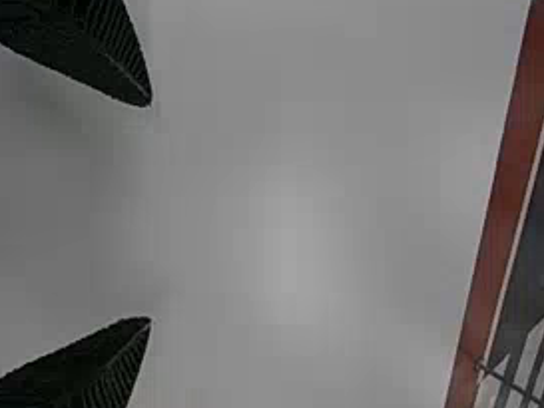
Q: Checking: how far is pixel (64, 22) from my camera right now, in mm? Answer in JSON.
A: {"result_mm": 140}
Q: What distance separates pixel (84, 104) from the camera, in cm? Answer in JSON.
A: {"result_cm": 19.9}
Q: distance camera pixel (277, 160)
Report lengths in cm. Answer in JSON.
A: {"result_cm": 27.4}
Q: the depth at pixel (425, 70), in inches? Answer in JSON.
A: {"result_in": 13.2}
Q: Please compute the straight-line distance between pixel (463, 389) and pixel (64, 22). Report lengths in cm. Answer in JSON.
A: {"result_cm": 375.5}
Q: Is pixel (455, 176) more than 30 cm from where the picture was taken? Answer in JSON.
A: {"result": true}
